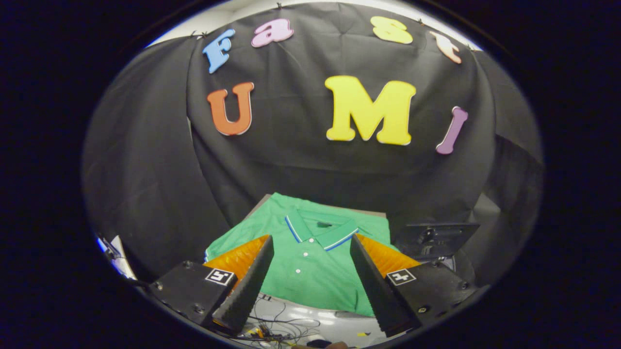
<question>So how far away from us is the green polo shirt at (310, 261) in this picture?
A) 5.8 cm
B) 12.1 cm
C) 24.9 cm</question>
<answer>C</answer>
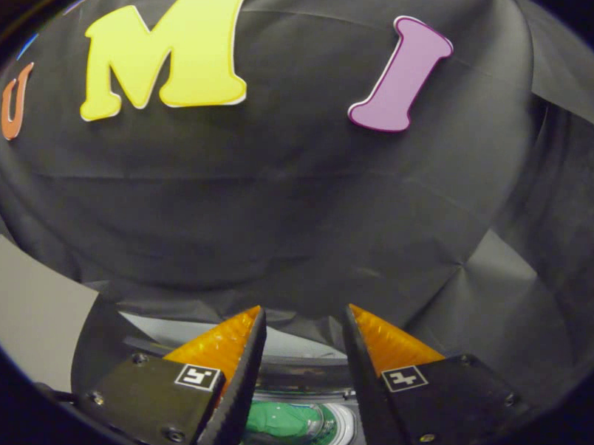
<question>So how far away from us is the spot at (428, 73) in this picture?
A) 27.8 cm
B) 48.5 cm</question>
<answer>A</answer>
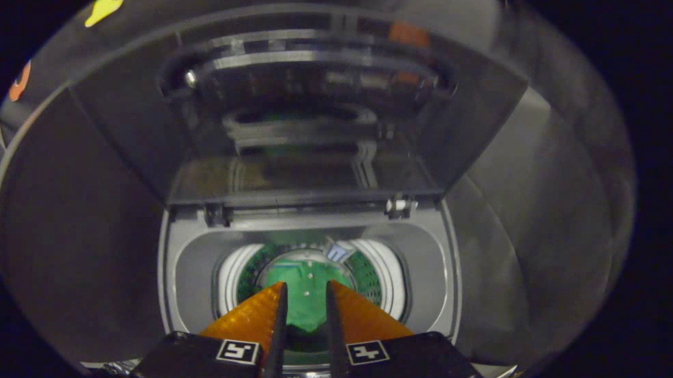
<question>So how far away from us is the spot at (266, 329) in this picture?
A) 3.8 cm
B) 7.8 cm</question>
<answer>B</answer>
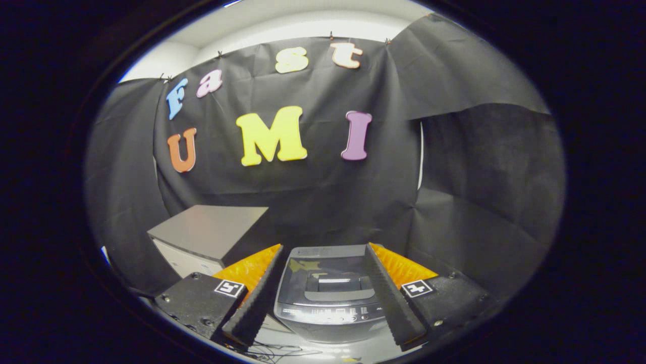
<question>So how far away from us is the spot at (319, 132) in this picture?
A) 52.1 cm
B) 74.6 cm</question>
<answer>B</answer>
